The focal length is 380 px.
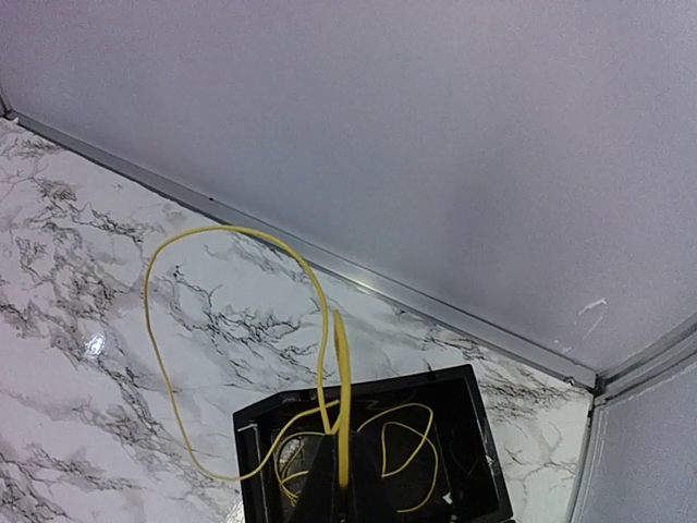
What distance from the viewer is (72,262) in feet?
1.19

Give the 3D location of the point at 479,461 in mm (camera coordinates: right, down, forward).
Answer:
(99, 143, 227)

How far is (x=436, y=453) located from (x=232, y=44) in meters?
0.38

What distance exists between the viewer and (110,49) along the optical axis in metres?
0.32

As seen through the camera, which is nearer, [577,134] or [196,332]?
[577,134]

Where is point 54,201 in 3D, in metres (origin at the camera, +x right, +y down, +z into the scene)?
(-0.392, -0.080, 0.412)

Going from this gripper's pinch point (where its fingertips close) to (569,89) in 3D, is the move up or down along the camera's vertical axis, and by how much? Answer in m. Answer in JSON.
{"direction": "up", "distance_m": 0.155}

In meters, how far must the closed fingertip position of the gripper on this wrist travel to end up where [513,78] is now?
0.22

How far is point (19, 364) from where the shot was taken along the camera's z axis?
282 mm

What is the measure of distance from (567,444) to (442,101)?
33.7 centimetres

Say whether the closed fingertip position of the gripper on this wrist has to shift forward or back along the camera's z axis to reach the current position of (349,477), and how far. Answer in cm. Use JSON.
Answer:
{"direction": "back", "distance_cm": 2.2}

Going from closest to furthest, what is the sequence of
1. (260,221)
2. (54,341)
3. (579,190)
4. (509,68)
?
(509,68), (579,190), (54,341), (260,221)

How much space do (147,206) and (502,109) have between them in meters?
0.40

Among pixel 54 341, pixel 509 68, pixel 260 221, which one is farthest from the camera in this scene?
pixel 260 221

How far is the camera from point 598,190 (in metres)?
0.22

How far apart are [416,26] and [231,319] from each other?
292 millimetres

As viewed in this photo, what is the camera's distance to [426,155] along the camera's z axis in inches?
10.71

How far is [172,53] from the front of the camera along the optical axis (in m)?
0.30

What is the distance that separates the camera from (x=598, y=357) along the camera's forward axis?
0.34 m

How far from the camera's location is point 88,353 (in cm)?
30.5

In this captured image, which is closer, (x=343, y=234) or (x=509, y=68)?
(x=509, y=68)

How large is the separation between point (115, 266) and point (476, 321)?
39.3 centimetres

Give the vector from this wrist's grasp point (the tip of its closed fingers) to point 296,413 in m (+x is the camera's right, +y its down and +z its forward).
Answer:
(-0.031, 0.057, 0.155)

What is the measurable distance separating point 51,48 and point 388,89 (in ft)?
1.57

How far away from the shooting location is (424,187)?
0.30m

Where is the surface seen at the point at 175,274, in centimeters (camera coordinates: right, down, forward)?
(-17.1, 1.6, 36.9)

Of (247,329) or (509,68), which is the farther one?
(247,329)
